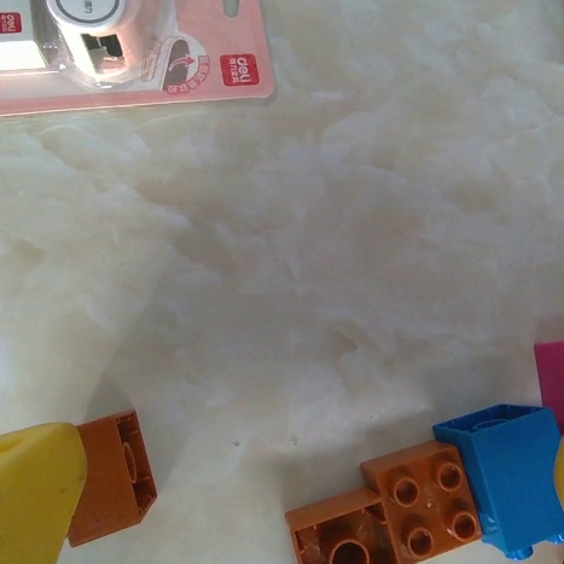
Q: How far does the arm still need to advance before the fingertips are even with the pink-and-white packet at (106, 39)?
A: 12.2 cm.
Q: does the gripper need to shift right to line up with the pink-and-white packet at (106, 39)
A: no
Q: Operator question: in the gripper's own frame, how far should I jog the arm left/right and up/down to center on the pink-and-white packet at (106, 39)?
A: 7.8 cm left, 7.5 cm up.
